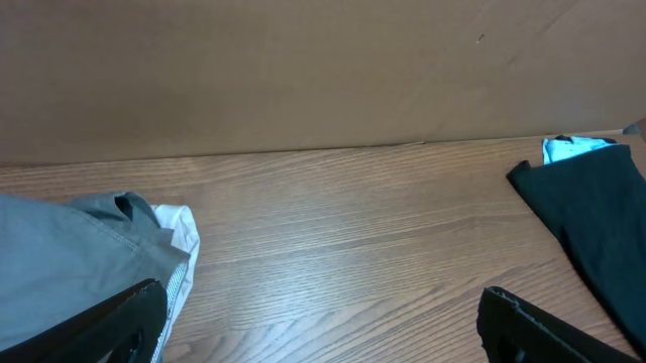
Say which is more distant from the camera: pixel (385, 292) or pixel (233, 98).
pixel (385, 292)
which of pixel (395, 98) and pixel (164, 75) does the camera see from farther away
pixel (395, 98)
